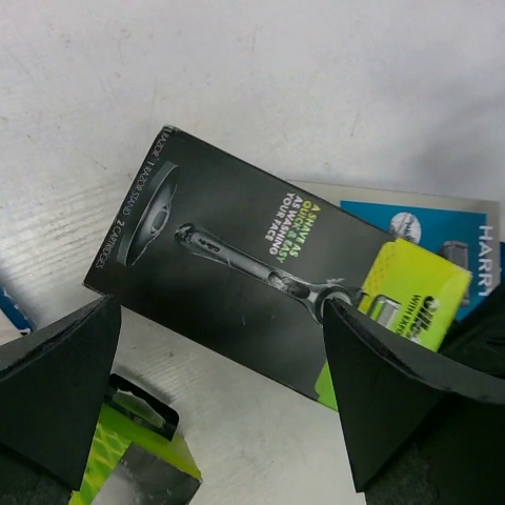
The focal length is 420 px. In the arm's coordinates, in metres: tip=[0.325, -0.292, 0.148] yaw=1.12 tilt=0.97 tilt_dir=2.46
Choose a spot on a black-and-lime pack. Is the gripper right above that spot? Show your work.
Black-and-lime pack: pixel (228, 255)
Going straight down, the gripper lands at: (187, 296)
Offset right in the picture ≈ 0.019 m
Offset up in the picture ≈ 0.021 m
Picture right, in the arm's axes = (cos(yaw), sin(yaw)) = (cos(1.12), sin(1.12)) = (0.436, 0.900)
Picture up, in the arm's axes = (-sin(yaw), cos(yaw)) = (-0.900, 0.436)
Move = offset right × picture right + offset up × picture up = 0.019 × (0.436, 0.900) + 0.021 × (-0.900, 0.436) = (-0.011, 0.026) m
Goal = tip + move = (0.325, -0.292) + (-0.011, 0.026) = (0.314, -0.266) m
Distance to move = √((-0.011)² + 0.026²) = 0.028 m
Lined up (within 0.02 m)? 0.028 ≥ 0.02, so no
